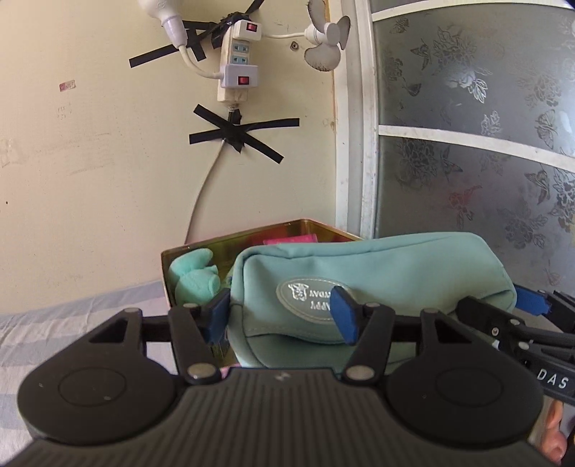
(1) Does point (359, 45) appear closer to the camera than point (99, 302) in this picture? Answer yes or no.
Solution: no
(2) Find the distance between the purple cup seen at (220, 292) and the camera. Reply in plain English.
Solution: I can't answer that: there isn't a purple cup in the photo.
(3) Point to the mint-green fabric zip pouch, then give the depth in inches.
Solution: (377, 273), 6.6 in
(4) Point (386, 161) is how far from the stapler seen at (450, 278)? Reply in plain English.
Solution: The camera can't see the stapler from here.
(5) Compute the depth of point (439, 199) in camera coordinates. Reply in plain English.
Solution: From where the picture was taken, point (439, 199) is about 18.3 in away.
(6) Locate a striped bedsheet and estimate the distance from the camera (inches).
Solution: (64, 315), 13.8 in
